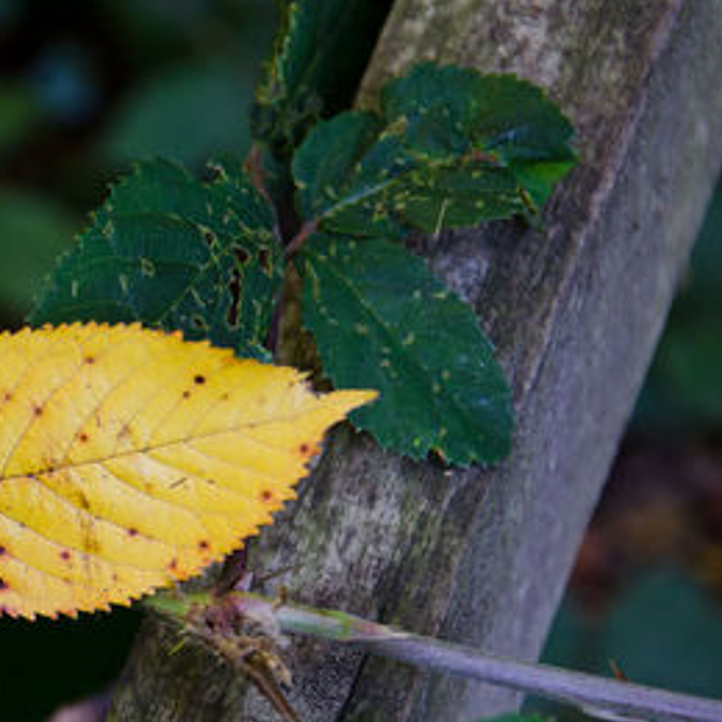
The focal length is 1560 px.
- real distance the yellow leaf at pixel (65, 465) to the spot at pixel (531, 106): 9 cm
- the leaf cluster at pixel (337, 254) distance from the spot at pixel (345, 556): 5 cm
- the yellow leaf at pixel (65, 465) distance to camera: 24 cm
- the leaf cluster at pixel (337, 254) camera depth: 26 cm
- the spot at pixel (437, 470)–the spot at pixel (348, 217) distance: 4 cm
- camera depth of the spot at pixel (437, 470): 25 cm
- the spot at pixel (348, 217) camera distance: 26 cm
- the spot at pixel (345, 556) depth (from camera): 24 cm
